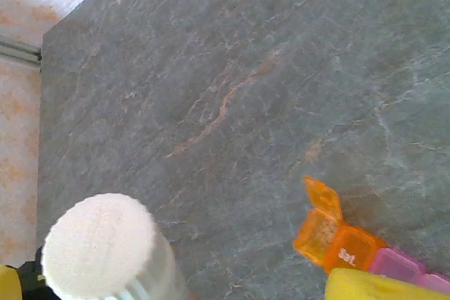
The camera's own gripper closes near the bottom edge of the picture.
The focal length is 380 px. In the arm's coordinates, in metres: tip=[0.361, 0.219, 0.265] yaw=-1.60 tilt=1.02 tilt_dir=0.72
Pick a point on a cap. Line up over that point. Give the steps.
Cap: at (98, 249)
Going straight down, the gripper lands at: (447, 249)
Gap right in the image ~ -0.042 m
Gap up in the image ~ 0.008 m
Image right, in the arm's axes = (cos(yaw), sin(yaw)) = (cos(-1.60), sin(-1.60)) = (-0.029, -1.000)
Image up, in the arm's axes = (-sin(yaw), cos(yaw)) = (1.000, -0.029)
Move = gap right * image right + gap up * image up = -0.042 * (-0.029, -1.000) + 0.008 * (1.000, -0.029) = (0.009, 0.042) m
Goal = tip + move = (0.361, 0.219) + (0.009, 0.042) = (0.370, 0.261) m
Distance to move = sqrt(0.009**2 + 0.042**2) = 0.043 m
Lined up before moving (within 0.02 m)? 0.043 >= 0.02, so no
